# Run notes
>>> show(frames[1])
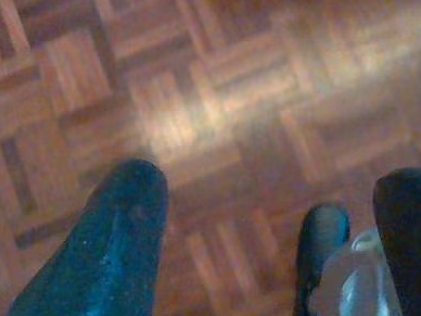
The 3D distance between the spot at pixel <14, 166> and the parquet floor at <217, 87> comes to 35.5 centimetres.
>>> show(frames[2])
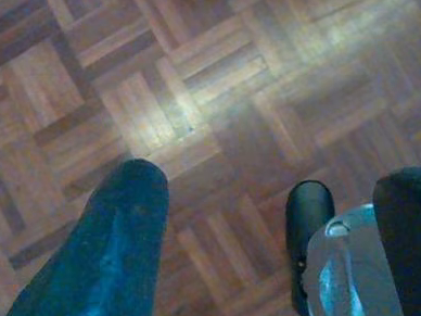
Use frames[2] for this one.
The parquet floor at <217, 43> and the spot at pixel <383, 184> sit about 62.2 centimetres from each other.
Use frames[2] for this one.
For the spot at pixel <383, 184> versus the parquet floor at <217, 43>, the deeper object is the parquet floor at <217, 43>.
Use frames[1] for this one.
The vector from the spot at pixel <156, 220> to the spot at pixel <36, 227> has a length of 68.9 centimetres.
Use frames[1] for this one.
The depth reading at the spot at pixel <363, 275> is 30.9 centimetres.
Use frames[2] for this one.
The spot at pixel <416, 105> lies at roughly 64.6 centimetres from the camera.
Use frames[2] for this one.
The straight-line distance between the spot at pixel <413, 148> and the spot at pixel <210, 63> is 33.9 centimetres.
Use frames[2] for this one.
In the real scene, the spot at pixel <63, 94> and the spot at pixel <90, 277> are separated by 70.9 centimetres, point to point.
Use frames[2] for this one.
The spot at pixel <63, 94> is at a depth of 72.5 centimetres.
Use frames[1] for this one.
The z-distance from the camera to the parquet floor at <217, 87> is 69.7 centimetres.
